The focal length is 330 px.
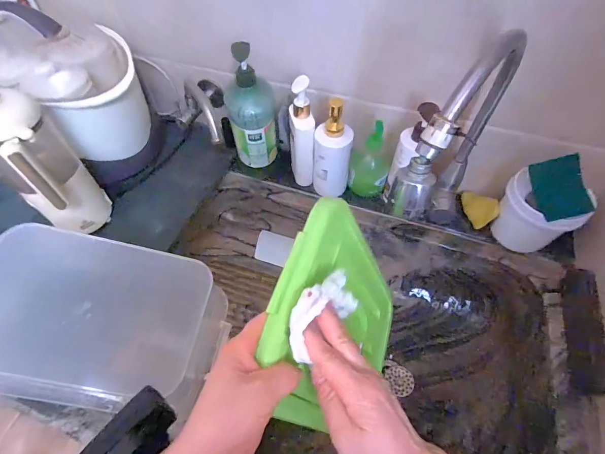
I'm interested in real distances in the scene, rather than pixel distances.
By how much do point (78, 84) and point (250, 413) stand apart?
25.59 inches

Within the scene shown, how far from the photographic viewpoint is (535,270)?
629 millimetres

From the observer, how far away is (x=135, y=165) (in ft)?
2.35

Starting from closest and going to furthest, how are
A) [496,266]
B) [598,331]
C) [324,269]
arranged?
[324,269], [598,331], [496,266]

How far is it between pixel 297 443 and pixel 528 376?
0.43 m

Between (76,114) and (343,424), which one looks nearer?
(343,424)

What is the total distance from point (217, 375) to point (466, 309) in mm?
641

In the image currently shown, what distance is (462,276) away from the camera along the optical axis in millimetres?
724

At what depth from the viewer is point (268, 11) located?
915 mm

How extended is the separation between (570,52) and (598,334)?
1.952ft

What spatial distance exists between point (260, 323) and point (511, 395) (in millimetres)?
570

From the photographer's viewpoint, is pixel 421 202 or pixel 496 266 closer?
pixel 421 202

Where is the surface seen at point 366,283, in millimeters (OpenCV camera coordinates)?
(89, 78, 457)

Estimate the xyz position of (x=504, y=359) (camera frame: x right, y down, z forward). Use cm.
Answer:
(39.8, 26.0, 64.9)

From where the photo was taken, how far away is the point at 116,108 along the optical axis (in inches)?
25.07

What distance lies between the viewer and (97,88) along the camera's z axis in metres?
0.63

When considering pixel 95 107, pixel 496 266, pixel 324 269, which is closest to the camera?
pixel 324 269

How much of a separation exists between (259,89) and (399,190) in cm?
37.0

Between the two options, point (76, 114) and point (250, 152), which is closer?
point (76, 114)

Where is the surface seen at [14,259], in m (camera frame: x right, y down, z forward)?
(-0.383, 0.043, 0.438)

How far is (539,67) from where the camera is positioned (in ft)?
2.56

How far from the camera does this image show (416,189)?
1.245 ft

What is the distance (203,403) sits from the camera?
9.34 inches
